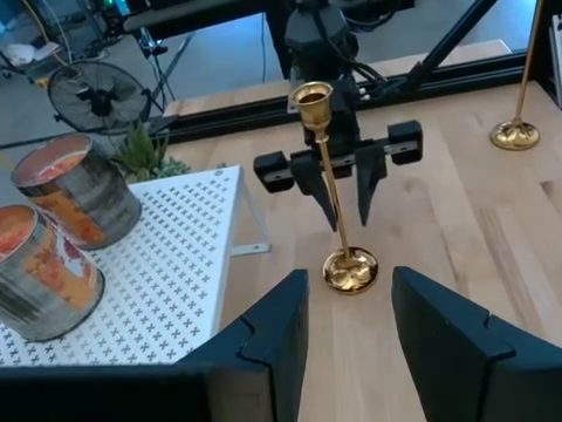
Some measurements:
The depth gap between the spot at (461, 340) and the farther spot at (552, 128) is 46.4 centimeters.
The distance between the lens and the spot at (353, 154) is 40.3 centimeters.
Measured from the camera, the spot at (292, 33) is 37.8 centimeters away.
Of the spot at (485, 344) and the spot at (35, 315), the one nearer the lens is the spot at (485, 344).
